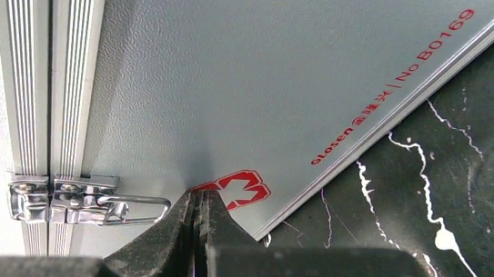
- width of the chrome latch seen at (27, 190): 1.3 centimetres.
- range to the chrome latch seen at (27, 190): 11.7 centimetres.
